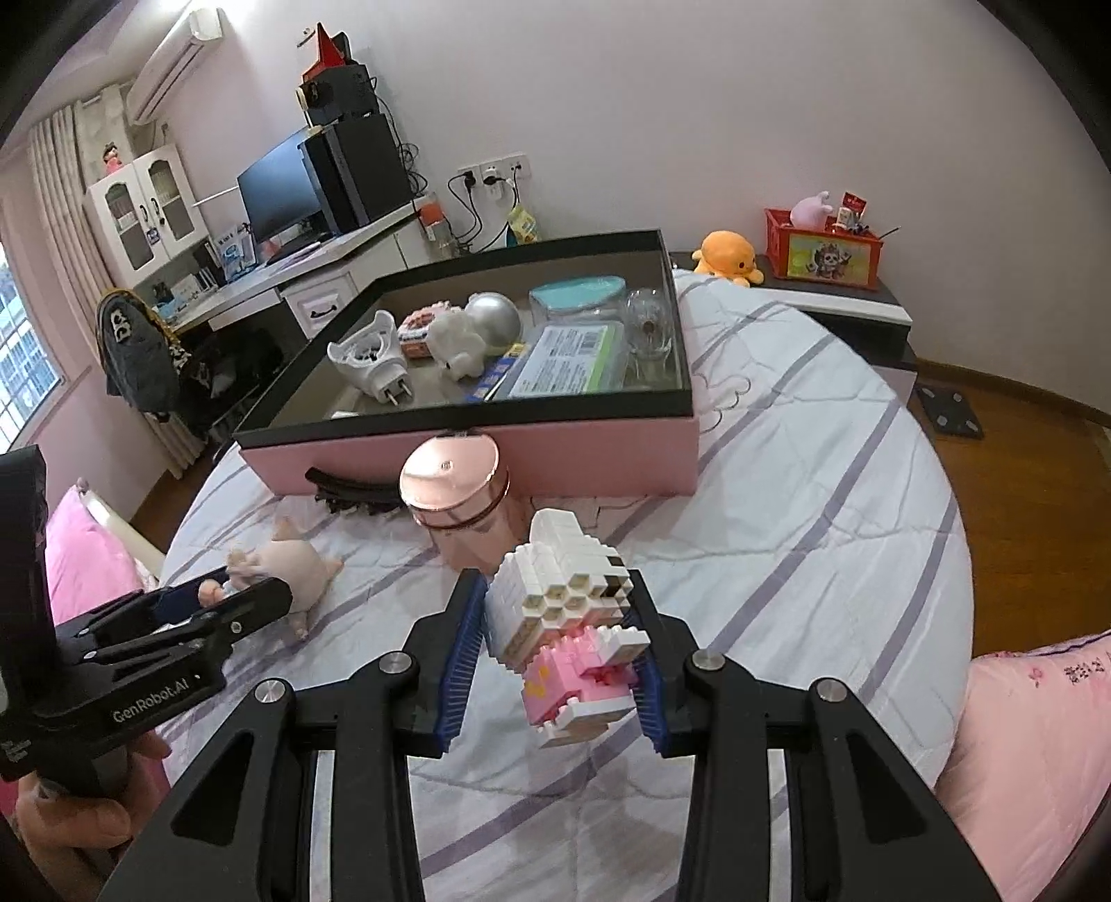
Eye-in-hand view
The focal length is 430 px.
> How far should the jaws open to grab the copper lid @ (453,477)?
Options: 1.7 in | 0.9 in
1.7 in
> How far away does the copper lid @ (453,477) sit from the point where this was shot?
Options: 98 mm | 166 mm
166 mm
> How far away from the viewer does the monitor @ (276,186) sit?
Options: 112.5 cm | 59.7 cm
112.5 cm
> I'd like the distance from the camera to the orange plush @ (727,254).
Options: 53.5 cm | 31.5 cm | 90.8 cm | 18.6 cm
90.8 cm
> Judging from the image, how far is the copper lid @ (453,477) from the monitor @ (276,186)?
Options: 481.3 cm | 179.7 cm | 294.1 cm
179.7 cm
